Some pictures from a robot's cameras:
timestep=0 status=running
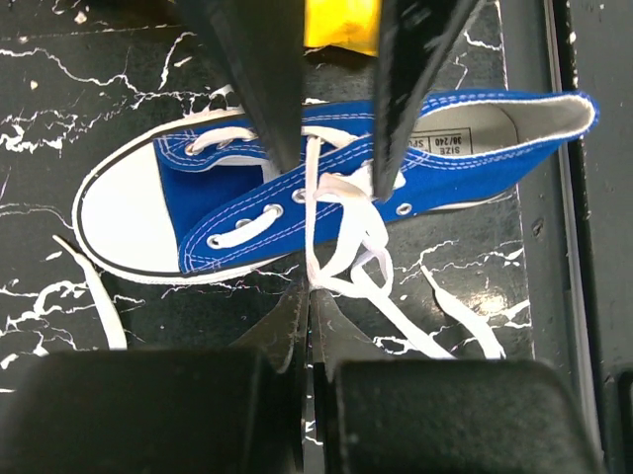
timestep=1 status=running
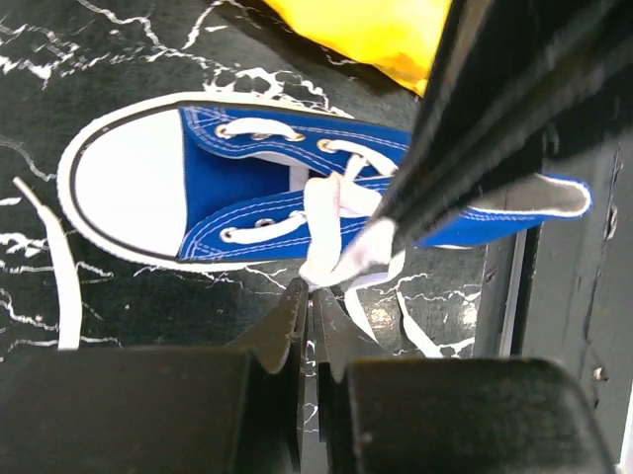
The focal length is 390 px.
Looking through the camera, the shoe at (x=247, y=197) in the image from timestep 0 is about 181 mm away.
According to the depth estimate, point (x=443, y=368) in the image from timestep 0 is 34 mm from the camera.
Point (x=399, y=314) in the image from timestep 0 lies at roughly 240 mm from the camera.
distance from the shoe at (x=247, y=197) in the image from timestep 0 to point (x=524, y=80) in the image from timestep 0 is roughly 195 mm
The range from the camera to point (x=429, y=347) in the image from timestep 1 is 267 mm.
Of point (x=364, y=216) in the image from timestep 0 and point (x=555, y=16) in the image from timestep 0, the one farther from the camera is point (x=555, y=16) in the image from timestep 0.
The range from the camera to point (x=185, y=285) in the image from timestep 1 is 219 mm.
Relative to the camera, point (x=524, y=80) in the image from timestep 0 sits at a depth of 245 mm.
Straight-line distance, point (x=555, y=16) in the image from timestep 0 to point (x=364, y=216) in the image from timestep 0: 206 mm.
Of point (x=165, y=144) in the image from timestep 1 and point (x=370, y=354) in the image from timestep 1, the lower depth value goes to point (x=370, y=354) in the image from timestep 1.
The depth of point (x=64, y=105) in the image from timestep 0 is 228 mm.
